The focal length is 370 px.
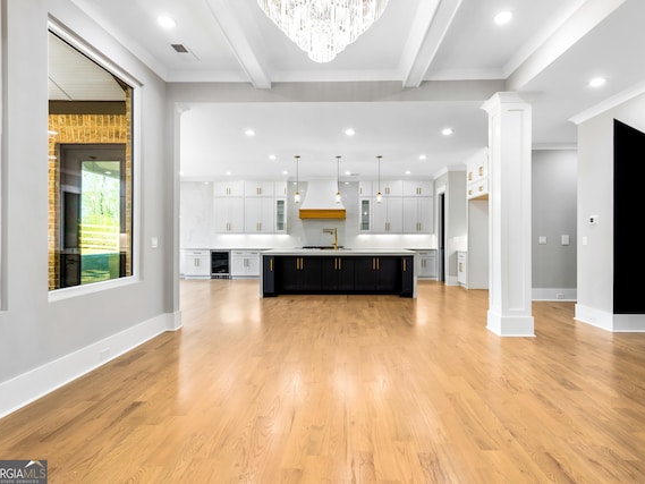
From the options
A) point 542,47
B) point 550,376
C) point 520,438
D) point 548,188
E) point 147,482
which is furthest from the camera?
point 548,188

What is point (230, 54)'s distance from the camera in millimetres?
4037

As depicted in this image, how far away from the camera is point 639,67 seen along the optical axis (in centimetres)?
350

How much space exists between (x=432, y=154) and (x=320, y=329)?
4684 millimetres

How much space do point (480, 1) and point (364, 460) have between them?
3.38 meters

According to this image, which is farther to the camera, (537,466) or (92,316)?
(92,316)

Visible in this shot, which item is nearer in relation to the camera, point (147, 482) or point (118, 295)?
point (147, 482)

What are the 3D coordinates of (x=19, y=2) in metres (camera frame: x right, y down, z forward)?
(-1.97, -1.56, 2.53)

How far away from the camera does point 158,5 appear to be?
321 centimetres

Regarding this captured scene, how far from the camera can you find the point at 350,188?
34.7ft

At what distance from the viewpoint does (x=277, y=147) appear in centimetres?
710

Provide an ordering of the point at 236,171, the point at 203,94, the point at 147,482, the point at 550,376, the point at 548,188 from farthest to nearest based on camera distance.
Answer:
the point at 236,171 → the point at 548,188 → the point at 203,94 → the point at 550,376 → the point at 147,482

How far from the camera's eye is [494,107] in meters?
4.29

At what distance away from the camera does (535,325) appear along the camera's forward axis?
4.66 meters

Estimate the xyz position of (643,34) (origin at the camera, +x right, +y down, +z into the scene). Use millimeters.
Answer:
(2576, -1665, 2898)

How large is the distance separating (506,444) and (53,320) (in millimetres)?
3104

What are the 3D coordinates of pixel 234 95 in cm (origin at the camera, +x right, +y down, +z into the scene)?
(-105, -176, 454)

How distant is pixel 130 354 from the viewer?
3615mm

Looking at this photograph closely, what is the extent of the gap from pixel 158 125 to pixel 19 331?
2.70 metres

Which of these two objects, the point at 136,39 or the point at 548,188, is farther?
the point at 548,188

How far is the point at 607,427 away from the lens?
208 centimetres

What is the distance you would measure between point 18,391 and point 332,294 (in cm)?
535

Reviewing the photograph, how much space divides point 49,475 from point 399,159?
24.5 ft
